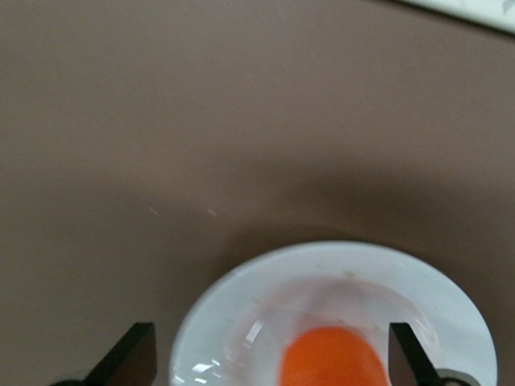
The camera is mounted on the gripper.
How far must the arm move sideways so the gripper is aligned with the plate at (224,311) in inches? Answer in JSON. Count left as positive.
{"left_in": 1.5}
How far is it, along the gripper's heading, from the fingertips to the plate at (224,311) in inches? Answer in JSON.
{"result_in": 3.7}
